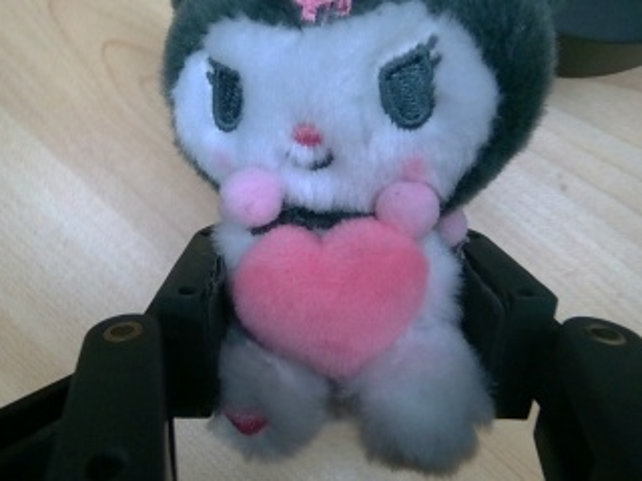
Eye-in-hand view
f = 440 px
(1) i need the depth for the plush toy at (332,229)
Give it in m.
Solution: about 0.08 meters
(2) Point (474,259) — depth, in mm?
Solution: about 93 millimeters
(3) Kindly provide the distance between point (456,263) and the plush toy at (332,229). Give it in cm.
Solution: about 3 centimeters
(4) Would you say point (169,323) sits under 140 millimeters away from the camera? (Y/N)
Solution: Y
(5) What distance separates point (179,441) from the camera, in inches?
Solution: about 7 inches
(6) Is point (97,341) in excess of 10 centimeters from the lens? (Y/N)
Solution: N
